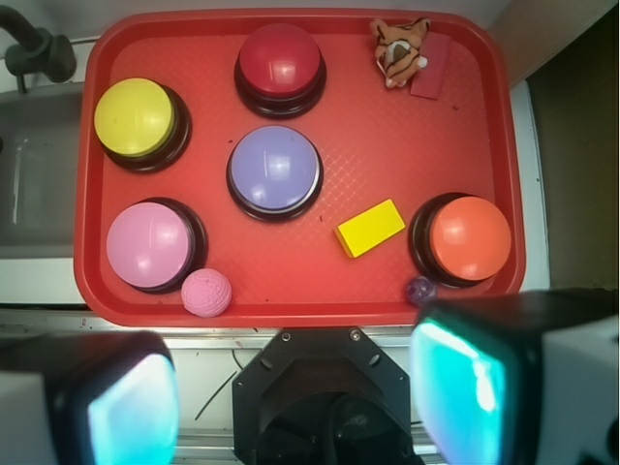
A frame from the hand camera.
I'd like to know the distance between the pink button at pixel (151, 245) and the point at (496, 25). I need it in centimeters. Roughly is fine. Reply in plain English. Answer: The segment joining the pink button at pixel (151, 245) and the point at (496, 25) has a length of 39 centimeters.
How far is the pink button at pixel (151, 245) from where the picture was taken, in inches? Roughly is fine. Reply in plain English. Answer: The range from the camera to the pink button at pixel (151, 245) is 10 inches.
